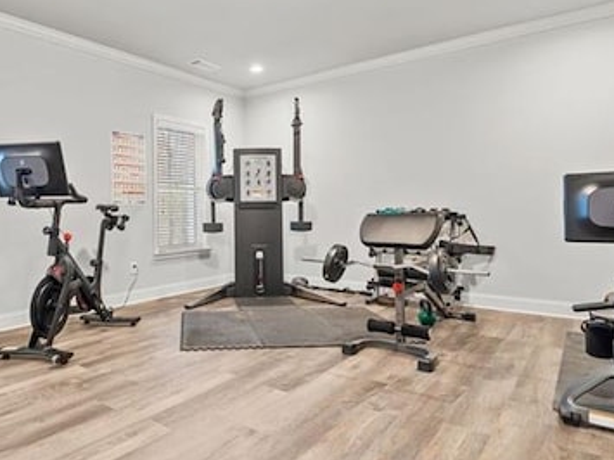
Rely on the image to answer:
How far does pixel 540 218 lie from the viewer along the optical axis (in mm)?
4404

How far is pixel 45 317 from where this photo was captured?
2656 millimetres

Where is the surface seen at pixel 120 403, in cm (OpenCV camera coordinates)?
(-93, 85, 203)

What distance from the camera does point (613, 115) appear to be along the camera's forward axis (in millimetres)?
4114

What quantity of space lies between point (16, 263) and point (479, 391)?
135 inches

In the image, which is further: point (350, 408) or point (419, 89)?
point (419, 89)

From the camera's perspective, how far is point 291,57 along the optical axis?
4773 millimetres

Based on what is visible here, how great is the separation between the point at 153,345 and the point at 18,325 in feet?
4.44

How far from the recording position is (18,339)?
2958 millimetres

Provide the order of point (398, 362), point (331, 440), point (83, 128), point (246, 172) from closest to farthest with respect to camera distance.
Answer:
point (331, 440), point (398, 362), point (83, 128), point (246, 172)

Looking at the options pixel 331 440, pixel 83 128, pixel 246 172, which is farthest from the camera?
pixel 246 172

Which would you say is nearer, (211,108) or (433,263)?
(433,263)

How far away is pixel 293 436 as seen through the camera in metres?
1.87

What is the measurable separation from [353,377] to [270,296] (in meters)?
2.21

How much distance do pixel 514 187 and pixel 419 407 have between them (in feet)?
9.48

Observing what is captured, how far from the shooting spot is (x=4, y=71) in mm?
3104

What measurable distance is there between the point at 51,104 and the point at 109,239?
139 cm

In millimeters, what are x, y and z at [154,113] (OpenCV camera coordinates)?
(-1723, -1305, 4552)

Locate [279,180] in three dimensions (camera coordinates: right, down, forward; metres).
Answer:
(-0.35, -0.54, 4.71)

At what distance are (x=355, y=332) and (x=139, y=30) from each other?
10.5 ft

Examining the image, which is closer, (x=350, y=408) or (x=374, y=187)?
(x=350, y=408)

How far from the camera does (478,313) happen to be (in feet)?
14.5

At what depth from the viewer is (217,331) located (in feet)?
11.1
